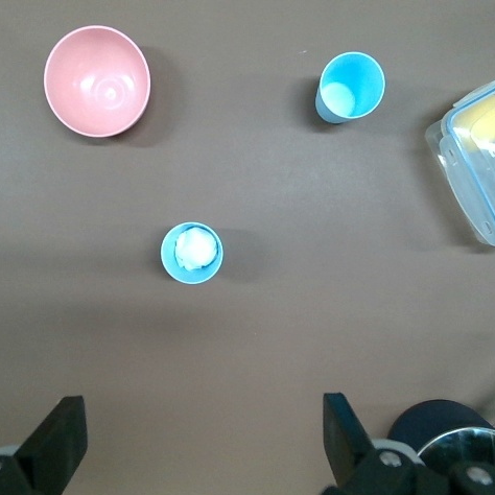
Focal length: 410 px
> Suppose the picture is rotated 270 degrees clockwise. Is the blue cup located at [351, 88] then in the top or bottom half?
top
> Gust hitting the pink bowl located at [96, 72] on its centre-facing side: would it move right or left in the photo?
left
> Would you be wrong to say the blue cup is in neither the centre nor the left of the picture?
no
